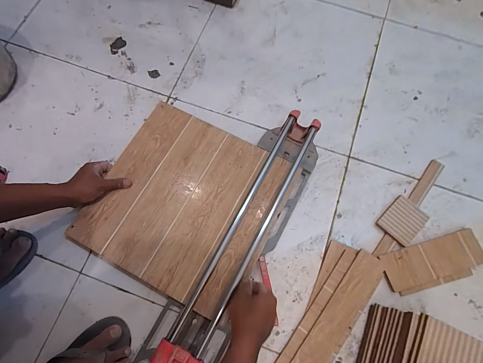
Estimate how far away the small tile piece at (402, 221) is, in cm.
58.0
